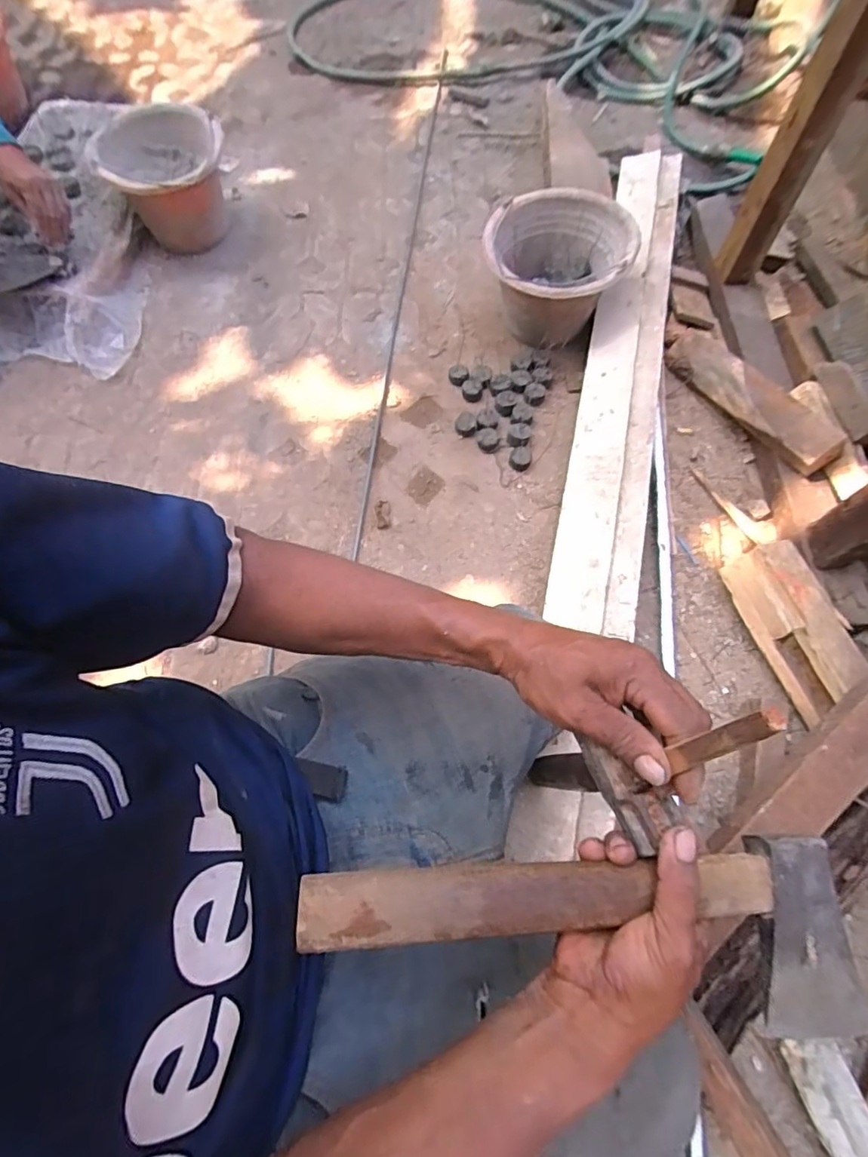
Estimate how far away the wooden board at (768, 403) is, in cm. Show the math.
Opposite edges: (672, 343), (833, 461)
Actual size ≈ 32.3 cm
Size in the image = sqrt((833 - 672)^2 + (461 - 343)^2) = 200 px
Focal length ≈ 530 px
Depth = focal length * actual size / size in the image = 530 * 32.3 / 200 = 85.6 cm
